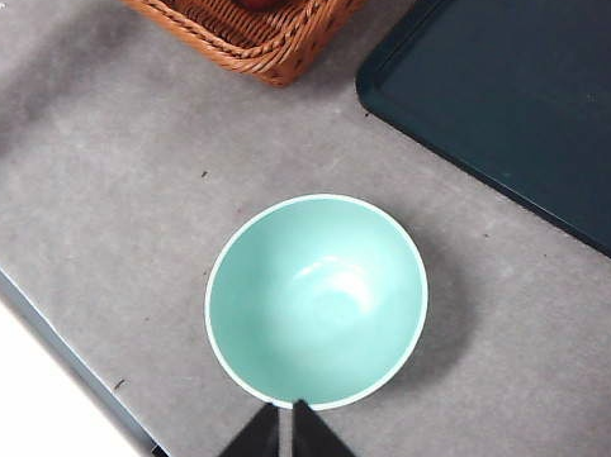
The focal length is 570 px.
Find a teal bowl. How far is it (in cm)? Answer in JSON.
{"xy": [317, 299], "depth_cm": 36.1}
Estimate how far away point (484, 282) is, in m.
0.337
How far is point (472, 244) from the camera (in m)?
0.347
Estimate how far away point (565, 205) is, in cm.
33.4
